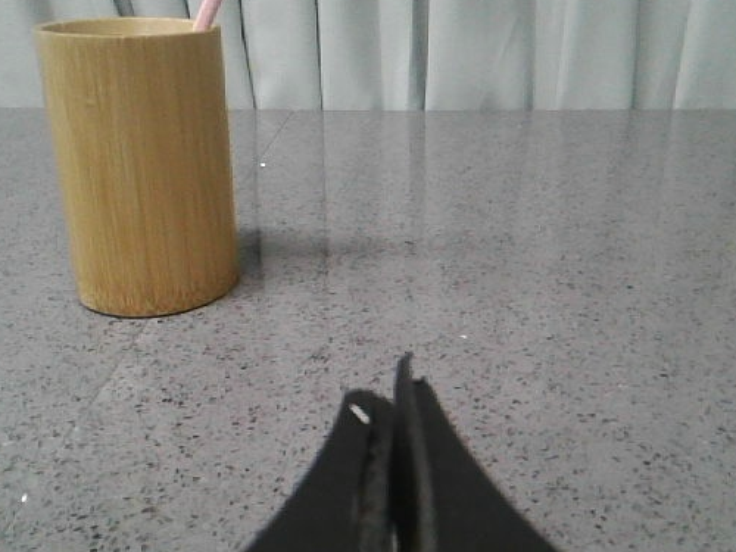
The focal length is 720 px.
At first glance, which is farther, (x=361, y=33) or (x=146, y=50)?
(x=361, y=33)

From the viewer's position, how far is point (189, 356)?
0.315 meters

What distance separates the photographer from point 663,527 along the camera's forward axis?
223 mm

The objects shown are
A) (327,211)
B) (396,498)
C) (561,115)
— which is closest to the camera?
(396,498)

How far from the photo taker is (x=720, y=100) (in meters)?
0.721

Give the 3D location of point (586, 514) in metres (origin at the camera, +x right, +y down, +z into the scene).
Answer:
(0.068, 0.074, 0.229)

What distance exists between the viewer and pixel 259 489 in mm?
241

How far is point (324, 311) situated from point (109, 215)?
0.107 m

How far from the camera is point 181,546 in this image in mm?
220

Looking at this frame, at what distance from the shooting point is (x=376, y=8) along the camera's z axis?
71.9 cm

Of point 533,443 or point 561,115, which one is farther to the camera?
point 561,115

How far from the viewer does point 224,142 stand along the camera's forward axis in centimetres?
34.6

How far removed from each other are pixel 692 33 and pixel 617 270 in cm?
42.5

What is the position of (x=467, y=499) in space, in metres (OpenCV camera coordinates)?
(0.011, 0.025, 0.081)

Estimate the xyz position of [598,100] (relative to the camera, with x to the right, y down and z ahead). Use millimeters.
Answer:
(235, -179, 732)

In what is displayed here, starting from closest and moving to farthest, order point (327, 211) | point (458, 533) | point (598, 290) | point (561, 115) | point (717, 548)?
point (458, 533) < point (717, 548) < point (598, 290) < point (327, 211) < point (561, 115)

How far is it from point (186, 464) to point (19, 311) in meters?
0.155

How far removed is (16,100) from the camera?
768mm

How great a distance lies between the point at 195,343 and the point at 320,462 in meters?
0.246

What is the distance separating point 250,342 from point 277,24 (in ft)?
1.595

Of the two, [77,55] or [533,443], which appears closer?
[533,443]

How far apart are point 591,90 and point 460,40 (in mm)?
143

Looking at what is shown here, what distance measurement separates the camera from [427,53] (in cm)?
73.5
